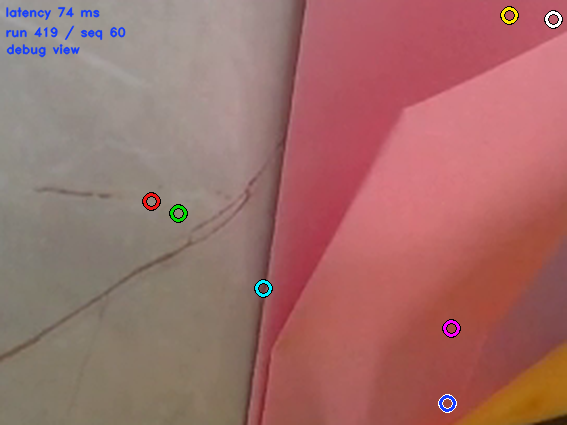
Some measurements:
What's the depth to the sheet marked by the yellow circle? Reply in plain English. The estimated depth of the sheet marked by the yellow circle from the camera is 9.7 cm.
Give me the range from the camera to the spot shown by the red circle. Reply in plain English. Measured from the camera, the spot shown by the red circle is 7.3 cm away.
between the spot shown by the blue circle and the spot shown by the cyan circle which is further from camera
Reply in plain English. From the camera's viewpoint, the farther of the spot shown by the blue circle and the spot shown by the cyan circle is the spot shown by the blue circle.
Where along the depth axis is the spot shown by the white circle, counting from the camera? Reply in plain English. In camera coordinates, the spot shown by the white circle has a depth of 10.0 cm.
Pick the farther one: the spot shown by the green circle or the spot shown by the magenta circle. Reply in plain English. Seen from the camera, of the spot shown by the green circle and the spot shown by the magenta circle the further one is the spot shown by the magenta circle.
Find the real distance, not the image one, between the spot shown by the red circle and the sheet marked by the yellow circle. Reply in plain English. Taking depth into account, the spot shown by the red circle and the sheet marked by the yellow circle are 5.1 cm apart.
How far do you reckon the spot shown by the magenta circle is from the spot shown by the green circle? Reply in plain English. Measured point to point, the spot shown by the magenta circle and the spot shown by the green circle are 4.6 cm apart.
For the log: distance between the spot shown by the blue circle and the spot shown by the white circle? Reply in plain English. Measured point to point, the spot shown by the blue circle and the spot shown by the white circle are 5.2 cm apart.
